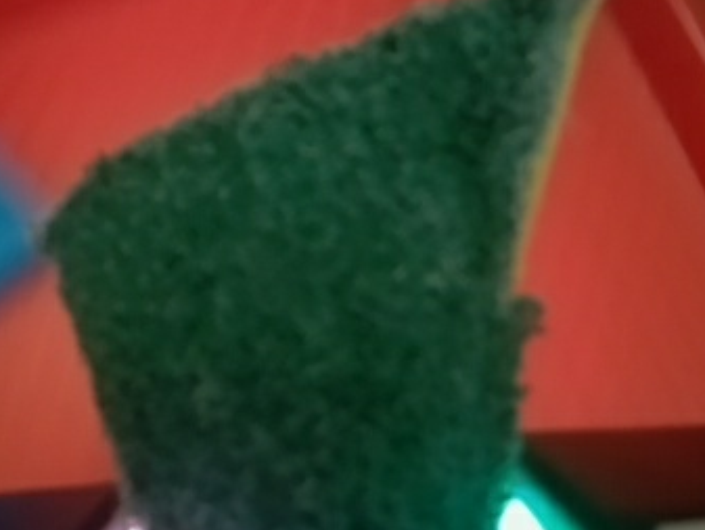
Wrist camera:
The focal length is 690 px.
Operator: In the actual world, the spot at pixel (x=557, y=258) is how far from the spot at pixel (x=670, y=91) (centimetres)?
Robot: 5.9 centimeters
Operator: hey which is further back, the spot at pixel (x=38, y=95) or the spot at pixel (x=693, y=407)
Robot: the spot at pixel (x=693, y=407)
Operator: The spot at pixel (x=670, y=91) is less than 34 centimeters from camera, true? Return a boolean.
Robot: true
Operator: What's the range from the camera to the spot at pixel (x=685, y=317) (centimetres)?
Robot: 18.6 centimeters
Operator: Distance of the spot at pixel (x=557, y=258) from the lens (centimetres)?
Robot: 18.1 centimeters
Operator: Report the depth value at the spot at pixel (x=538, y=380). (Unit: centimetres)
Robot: 17.5 centimeters
